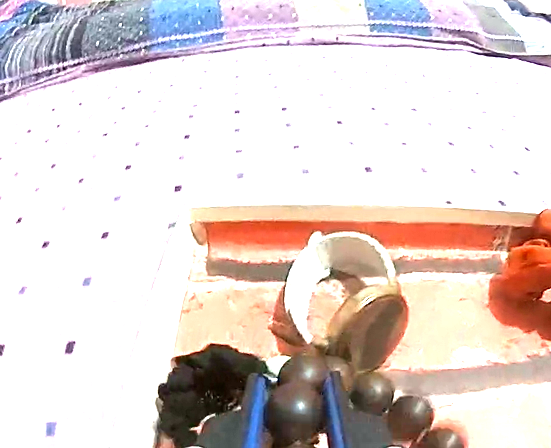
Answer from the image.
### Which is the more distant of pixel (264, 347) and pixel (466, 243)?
pixel (466, 243)

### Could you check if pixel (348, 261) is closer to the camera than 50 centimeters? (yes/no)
yes

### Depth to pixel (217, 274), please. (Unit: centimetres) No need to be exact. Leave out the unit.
23

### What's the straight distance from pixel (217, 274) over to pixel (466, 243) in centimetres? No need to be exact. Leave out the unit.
16

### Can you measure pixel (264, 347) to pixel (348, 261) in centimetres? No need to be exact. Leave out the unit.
7

